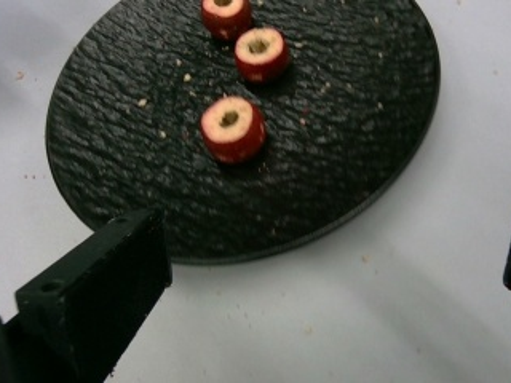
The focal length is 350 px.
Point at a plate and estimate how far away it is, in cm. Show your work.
Location: (350, 120)
Edges: (47, 132), (425, 132)
Size in the image = 425 - 47 = 378 px
Real size ≈ 19.1 cm
Distance = focal length * real size / size in the image = 350 * 19.1 / 378 = 17.7 cm
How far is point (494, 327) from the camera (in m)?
0.137
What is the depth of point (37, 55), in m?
0.247
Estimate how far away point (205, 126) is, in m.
0.162
